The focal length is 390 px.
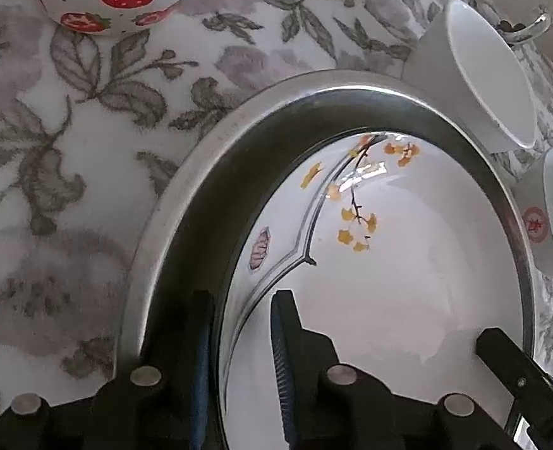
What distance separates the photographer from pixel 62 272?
0.142m

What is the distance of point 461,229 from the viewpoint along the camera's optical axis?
190mm

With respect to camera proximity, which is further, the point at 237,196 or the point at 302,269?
the point at 302,269

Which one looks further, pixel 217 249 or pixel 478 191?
pixel 478 191

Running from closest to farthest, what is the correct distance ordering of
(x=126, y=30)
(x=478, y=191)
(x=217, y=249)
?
(x=217, y=249) < (x=126, y=30) < (x=478, y=191)

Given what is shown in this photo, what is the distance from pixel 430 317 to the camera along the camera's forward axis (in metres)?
0.184

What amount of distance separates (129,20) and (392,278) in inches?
6.83

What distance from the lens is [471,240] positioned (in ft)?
0.630

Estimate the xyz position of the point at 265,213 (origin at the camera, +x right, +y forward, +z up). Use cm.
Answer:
(-0.4, 12.8, 0.4)

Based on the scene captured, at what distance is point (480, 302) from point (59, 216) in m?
0.216

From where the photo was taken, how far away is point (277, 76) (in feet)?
0.697

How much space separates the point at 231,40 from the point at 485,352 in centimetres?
22.4

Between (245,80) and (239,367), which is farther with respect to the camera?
(245,80)

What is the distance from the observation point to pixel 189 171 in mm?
110

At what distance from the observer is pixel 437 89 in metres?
0.225

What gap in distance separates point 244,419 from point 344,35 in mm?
244

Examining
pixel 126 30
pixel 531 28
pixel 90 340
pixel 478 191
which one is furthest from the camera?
pixel 531 28

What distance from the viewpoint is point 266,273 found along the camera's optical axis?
0.137 metres

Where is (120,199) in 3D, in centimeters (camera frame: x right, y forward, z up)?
(-6.8, 15.9, 1.1)

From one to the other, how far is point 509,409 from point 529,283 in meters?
0.074

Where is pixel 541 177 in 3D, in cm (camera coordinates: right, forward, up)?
(20.7, 24.9, 3.3)

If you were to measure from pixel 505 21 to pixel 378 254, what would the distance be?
14.43 inches

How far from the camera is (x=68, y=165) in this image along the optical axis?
0.493 ft
